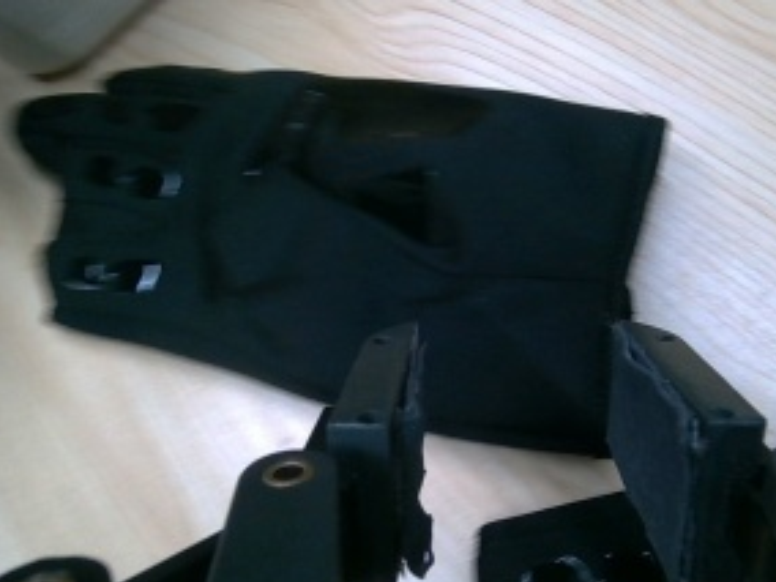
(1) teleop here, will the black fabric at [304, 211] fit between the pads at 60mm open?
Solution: No
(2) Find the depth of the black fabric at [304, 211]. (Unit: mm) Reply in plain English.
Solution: 164mm or so.
